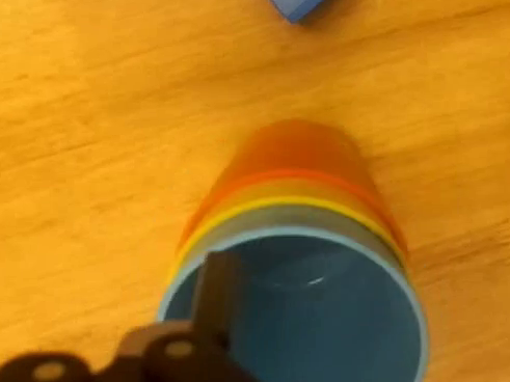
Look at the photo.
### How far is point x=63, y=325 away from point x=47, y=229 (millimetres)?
approximately 47 mm

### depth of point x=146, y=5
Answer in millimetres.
approximately 316 mm

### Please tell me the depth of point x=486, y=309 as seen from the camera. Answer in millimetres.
approximately 339 mm

